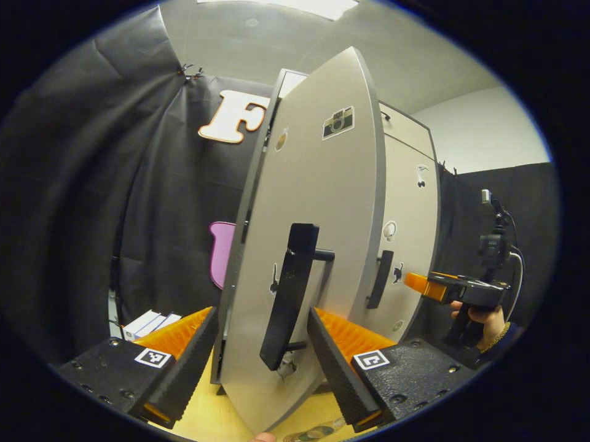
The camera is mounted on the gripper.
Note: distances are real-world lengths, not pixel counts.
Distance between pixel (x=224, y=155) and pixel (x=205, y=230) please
My estimate is 0.301m.
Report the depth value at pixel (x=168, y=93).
Estimated at 0.467m.
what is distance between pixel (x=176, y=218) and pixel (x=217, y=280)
That's roughly 0.282m.
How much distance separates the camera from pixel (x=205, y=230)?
That's 0.599m.
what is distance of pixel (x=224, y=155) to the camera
I'd say 0.607m.
